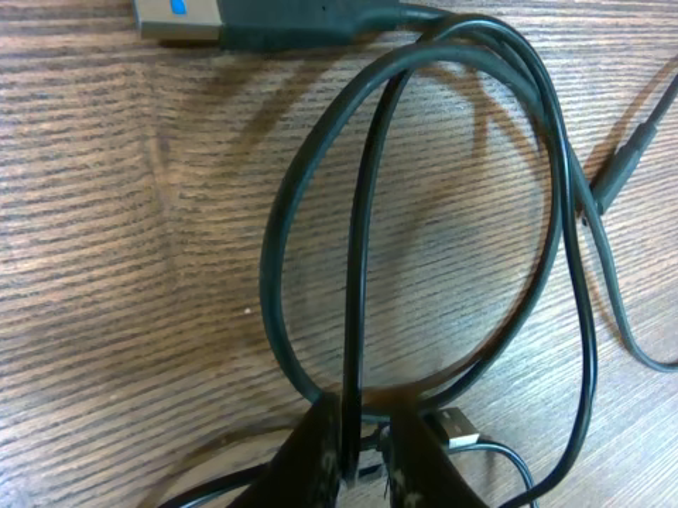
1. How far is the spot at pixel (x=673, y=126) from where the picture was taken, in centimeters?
I'd say 17.3 cm.
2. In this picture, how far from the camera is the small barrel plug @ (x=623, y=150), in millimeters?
I'd say 160 mm.
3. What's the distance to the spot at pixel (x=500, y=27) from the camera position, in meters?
Depth: 0.112 m.
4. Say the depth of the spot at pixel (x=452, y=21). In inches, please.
The camera is 4.2 in from the spot at pixel (x=452, y=21).
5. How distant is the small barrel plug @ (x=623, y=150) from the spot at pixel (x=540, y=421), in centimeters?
Straight line: 11.1 cm.
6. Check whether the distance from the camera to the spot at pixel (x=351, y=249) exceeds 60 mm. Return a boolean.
true
